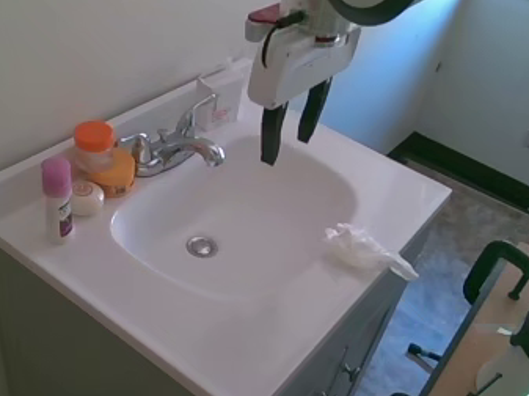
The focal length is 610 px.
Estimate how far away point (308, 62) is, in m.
0.713
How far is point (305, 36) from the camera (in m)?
0.682
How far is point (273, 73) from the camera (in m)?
0.668
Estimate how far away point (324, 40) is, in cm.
70.1
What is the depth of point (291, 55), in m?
0.671
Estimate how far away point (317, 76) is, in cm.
75.0
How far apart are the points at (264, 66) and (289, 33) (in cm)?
4.7
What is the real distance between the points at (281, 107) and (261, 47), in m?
0.084
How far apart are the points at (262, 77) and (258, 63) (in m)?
0.016
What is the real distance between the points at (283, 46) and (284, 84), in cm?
4.6
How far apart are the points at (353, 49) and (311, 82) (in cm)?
9.9
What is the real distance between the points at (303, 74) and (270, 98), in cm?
6.4
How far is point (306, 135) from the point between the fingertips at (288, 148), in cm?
4.1
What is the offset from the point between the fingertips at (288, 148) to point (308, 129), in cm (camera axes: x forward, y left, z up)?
1.5, -3.0, 2.8
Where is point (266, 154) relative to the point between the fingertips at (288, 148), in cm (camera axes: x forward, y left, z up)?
-3.4, 3.2, -1.4
